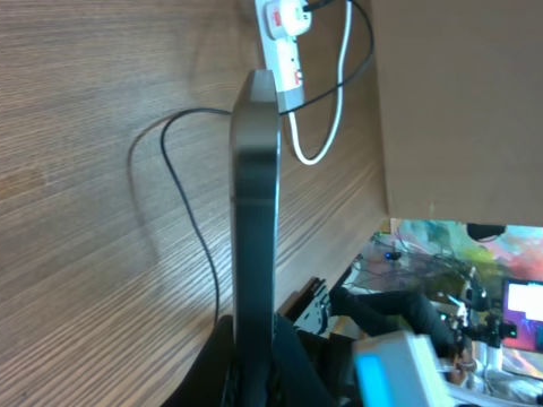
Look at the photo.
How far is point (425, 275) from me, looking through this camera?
Roughly 228.7 cm.
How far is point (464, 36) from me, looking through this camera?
Roughly 72.3 cm.
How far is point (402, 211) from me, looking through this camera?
Roughly 95.9 cm.
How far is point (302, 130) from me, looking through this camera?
Roughly 61.7 cm.
